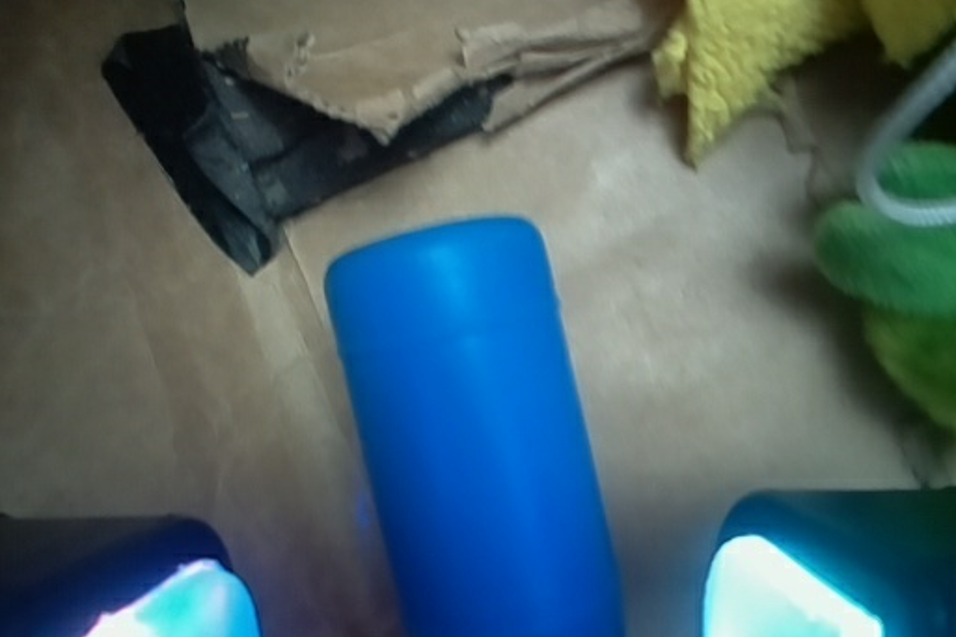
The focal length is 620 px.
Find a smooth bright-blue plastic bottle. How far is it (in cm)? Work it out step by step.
Location: (444, 311)
Edge pixels: (382, 528), (595, 481)
Span in the image = sqrt((595 - 382)^2 + (528 - 481)^2) = 218 px
Physical span ≈ 3.1 cm
Distance from the camera = focal length * physical span / span in the image = 620 * 3.1 / 218 = 8.8 cm
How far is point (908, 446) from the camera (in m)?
0.100
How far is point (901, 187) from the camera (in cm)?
7.8
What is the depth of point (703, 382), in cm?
10.5
